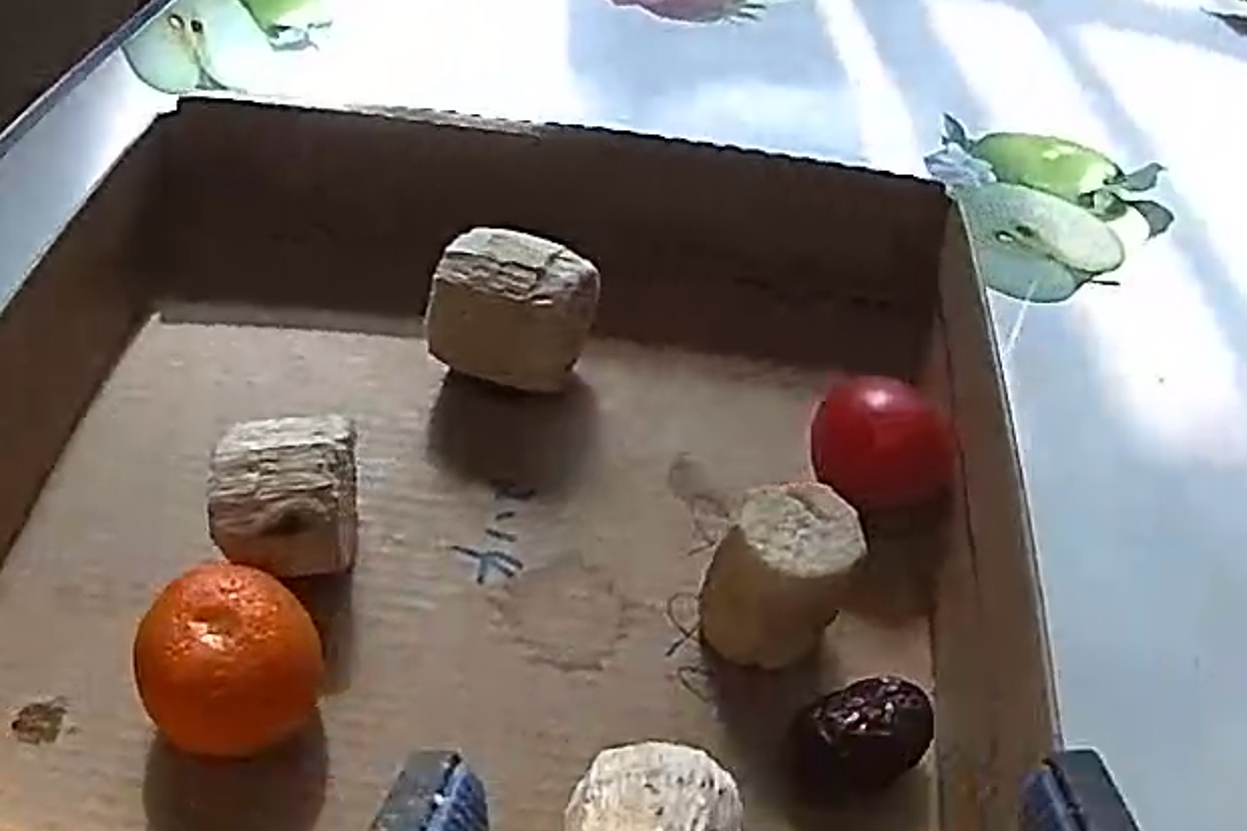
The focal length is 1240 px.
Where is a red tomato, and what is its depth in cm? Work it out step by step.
Position in the image: (878, 436)
Opposite edges: (810, 444), (954, 444)
Size in the image = 954 - 810 = 144 px
Physical size ~ 2.9 cm
Distance = focal length * physical size / size in the image = 1240 * 2.9 / 144 = 25.0 cm
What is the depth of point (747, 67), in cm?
39.3
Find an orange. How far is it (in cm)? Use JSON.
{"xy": [231, 663], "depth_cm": 18.5}
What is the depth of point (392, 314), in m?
0.283
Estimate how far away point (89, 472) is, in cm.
23.8
